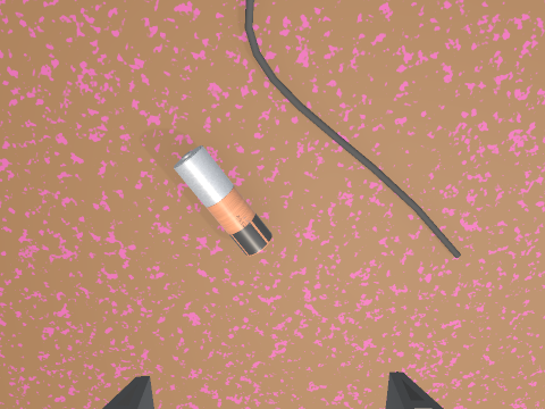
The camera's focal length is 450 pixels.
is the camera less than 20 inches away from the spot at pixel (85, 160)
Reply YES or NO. YES
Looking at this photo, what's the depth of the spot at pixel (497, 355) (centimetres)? 33.1 centimetres, roughly.
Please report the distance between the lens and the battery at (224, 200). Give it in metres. Estimated at 0.257 metres.
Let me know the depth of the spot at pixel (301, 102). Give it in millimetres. Roughly 255 millimetres.
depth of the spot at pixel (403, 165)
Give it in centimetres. Somewhere near 27.3 centimetres.
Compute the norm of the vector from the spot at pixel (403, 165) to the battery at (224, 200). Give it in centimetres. The distance is about 11.1 centimetres.
